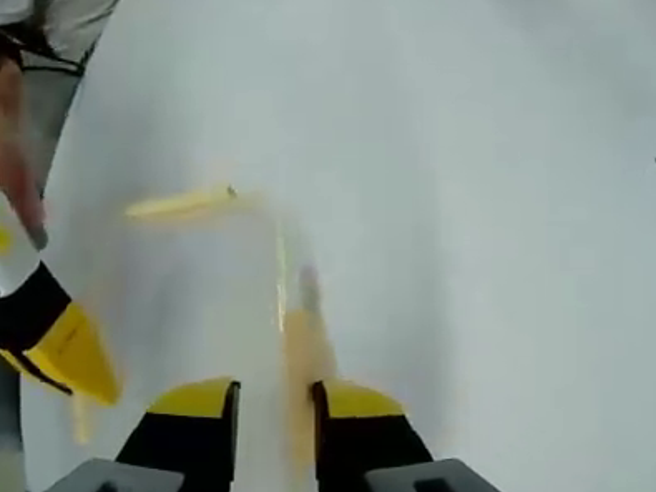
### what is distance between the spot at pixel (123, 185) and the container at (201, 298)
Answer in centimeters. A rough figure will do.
13 cm

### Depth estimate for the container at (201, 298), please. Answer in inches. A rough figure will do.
9 in

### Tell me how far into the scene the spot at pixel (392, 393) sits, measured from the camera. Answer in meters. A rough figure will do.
0.19 m

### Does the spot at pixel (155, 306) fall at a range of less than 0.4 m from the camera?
yes

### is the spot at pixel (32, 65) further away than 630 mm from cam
no

